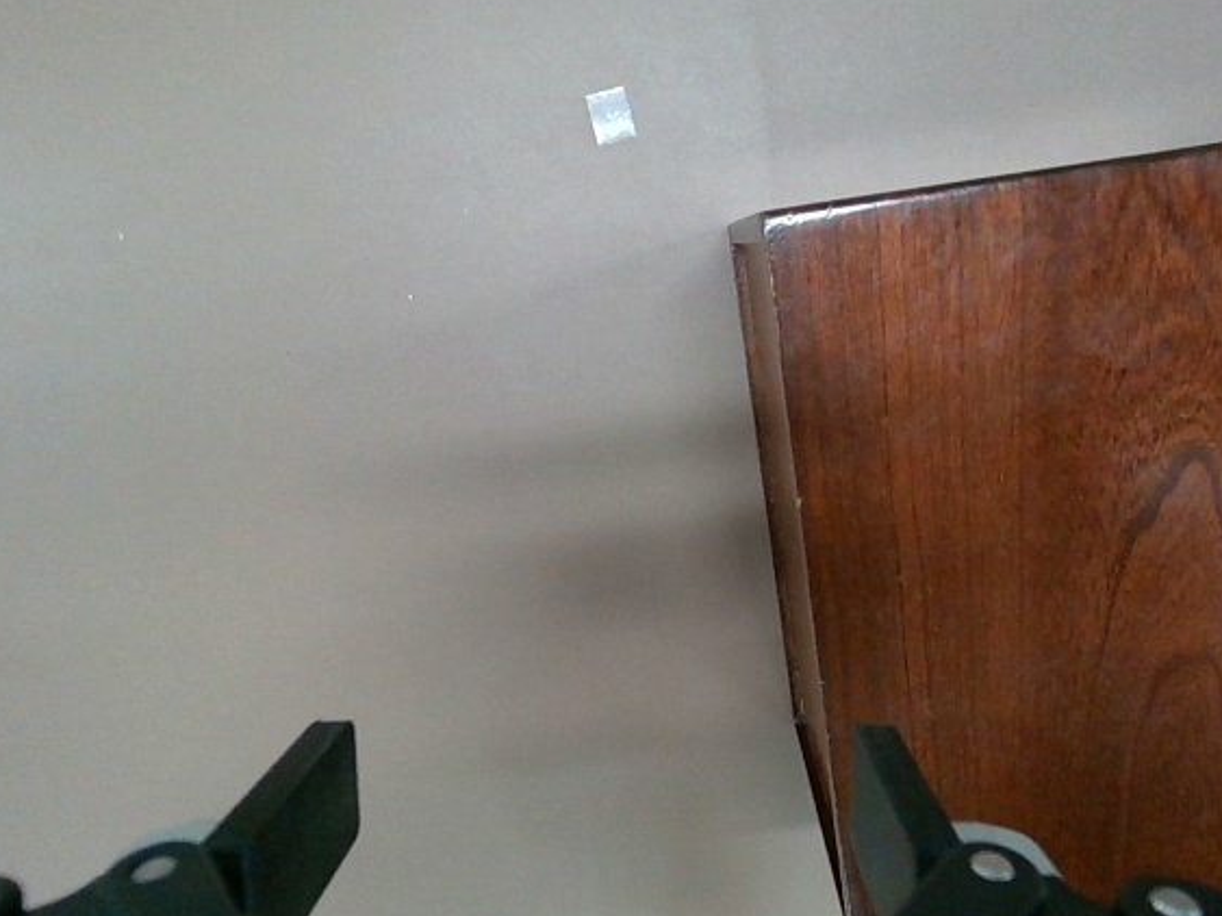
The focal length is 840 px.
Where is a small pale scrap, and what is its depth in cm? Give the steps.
Pixel: (611, 111)
Opposite edges: (605, 92), (617, 143)
Span in pixels = √((617 − 605)² + (143 − 92)²) = 52 px
Actual span ≈ 3.0 cm
Depth = focal length × actual span / span in pixels = 840 × 3.0 / 52 = 48.5 cm
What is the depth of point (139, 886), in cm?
10.2
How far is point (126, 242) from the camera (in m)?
0.519
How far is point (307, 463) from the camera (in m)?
0.547
